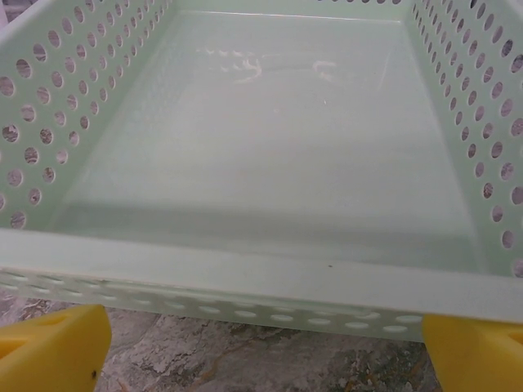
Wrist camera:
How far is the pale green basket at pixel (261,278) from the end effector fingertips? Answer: ~1.8 cm
